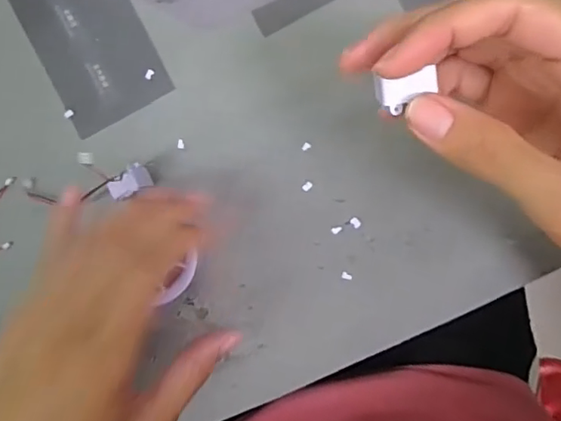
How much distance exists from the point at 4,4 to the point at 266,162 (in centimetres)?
20.1

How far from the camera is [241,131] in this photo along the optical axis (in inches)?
13.02

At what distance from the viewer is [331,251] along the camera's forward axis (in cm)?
33.6

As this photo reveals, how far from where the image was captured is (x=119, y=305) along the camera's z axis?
22.0 centimetres

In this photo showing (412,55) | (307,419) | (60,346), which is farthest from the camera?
(307,419)

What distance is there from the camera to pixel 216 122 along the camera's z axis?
1.086 ft

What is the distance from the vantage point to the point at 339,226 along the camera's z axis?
1.100 feet

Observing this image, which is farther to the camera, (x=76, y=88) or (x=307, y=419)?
(x=307, y=419)

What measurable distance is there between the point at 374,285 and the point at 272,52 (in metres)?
0.153

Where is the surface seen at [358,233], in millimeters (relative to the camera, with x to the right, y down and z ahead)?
(45, 13, 335)

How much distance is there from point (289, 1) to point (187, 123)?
97 mm

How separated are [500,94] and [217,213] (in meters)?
0.175

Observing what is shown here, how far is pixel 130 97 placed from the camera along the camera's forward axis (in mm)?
332

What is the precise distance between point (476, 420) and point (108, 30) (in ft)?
1.347

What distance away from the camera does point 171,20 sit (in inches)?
12.71

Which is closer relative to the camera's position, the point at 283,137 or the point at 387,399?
the point at 283,137

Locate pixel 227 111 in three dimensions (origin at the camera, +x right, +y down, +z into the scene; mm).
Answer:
(-34, -62, 330)

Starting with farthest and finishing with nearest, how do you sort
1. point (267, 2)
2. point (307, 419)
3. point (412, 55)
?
point (307, 419)
point (267, 2)
point (412, 55)

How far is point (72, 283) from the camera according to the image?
8.94 inches

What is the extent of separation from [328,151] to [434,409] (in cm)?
25.9

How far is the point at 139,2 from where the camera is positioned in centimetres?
32.2

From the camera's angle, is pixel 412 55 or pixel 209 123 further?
pixel 209 123

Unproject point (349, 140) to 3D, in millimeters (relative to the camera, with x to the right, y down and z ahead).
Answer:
(40, -43, 327)
